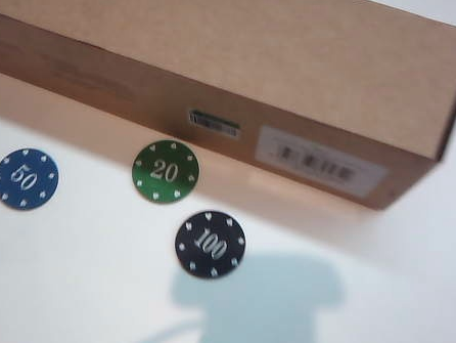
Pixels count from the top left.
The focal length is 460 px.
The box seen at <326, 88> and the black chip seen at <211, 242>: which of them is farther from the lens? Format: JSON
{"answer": "black chip"}
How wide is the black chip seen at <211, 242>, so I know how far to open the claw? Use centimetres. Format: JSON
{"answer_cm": 4}
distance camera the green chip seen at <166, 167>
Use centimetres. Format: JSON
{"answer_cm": 27}
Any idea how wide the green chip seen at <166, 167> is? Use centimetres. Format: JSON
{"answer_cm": 4}
